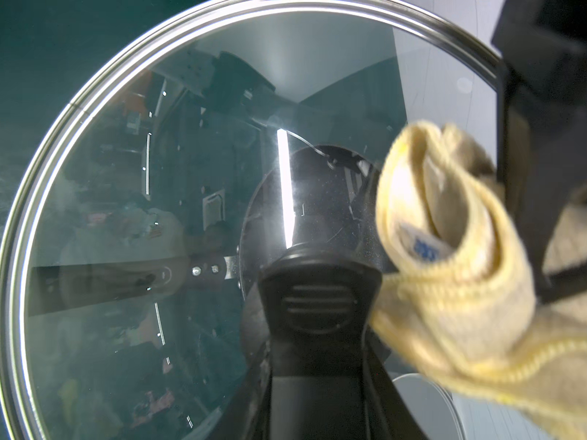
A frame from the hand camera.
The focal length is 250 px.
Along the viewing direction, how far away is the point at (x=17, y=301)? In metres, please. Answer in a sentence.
The z-distance from the camera to the point at (x=17, y=301) is 0.125 m.
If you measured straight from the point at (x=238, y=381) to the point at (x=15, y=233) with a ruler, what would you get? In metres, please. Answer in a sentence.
Between the point at (x=238, y=381) and the point at (x=15, y=233), the distance is 0.168 m.
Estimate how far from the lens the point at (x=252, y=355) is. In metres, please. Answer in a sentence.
The point at (x=252, y=355) appears at a camera distance of 0.092 m.
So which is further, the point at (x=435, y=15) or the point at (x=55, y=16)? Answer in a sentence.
Of the point at (x=435, y=15) and the point at (x=55, y=16), the one sitting further away is the point at (x=55, y=16).
